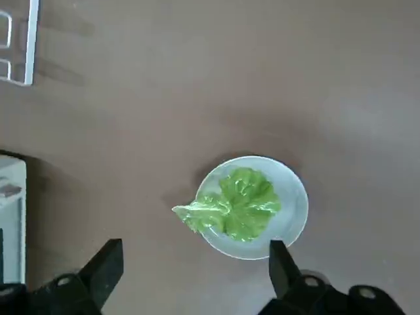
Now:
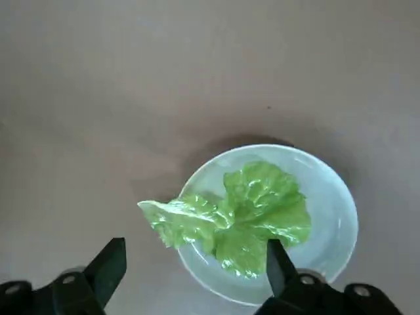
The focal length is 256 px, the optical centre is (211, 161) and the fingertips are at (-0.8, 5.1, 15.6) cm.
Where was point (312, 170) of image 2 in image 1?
[272, 167]
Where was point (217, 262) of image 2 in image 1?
[228, 236]
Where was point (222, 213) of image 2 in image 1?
[222, 204]
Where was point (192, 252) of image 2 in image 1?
[210, 233]
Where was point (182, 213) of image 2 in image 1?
[199, 209]
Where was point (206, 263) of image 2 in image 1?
[220, 238]
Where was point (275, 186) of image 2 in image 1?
[251, 180]
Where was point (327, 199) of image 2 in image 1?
[285, 182]
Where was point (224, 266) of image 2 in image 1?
[233, 237]
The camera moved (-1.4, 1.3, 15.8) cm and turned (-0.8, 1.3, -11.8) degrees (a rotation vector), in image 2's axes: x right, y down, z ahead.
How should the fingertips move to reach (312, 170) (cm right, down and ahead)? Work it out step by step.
Same point in image 1: (272, 167)
Lens distortion: small
Without the rotation = (272, 167) rotated by (0.8, -1.3, 11.8) degrees = (264, 175)
Parallax in x = 264 - 312 = -48 px
Pixels from centre = 264 - 211 = 53 px
Depth = (focal length * move right - pixels from centre * move ahead) / parallax = (256 * (-1.4) - 53 * 15.8) / (-48) = (-358.4 - 837.4) / (-48) = -1195.8 / (-48) = 24.9 cm
Right of the camera = (x - centre x) * depth / focal length = (312 - 211) * 24.9 / 256 = 9.8 cm
Down from the camera = (y - centre y) * depth / focal length = (170 - 161) * 24.9 / 256 = 0.9 cm
Offset = (right, down, depth) - fingertips = (9.8, 0.9, 24.9) - (-0.8, 5.1, 15.6) = (10.6, -4.2, 9.3) cm
Between the fingers? no
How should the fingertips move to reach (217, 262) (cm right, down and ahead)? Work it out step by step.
Same point in image 1: (228, 236)
Lens distortion: small
Without the rotation = (228, 236) rotated by (0.8, -1.3, 11.8) degrees = (207, 233)
Parallax in y = 233 - 262 = -29 px
Pixels from centre = 233 - 161 = 72 px
Depth = (focal length * move down - pixels from centre * move ahead) / parallax = (256 * 1.3 - 72 * 15.8) / (-29) = (332.8 - 1137.6) / (-29) = -804.8 / (-29) = 27.8 cm
Right of the camera = (x - centre x) * depth / focal length = (217 - 211) * 27.8 / 256 = 0.7 cm
Down from the camera = (y - centre y) * depth / focal length = (262 - 161) * 27.8 / 256 = 11.0 cm
Offset = (right, down, depth) - fingertips = (0.7, 11.0, 27.8) - (-0.8, 5.1, 15.6) = (1.5, 5.9, 12.2) cm
Between the fingers? no
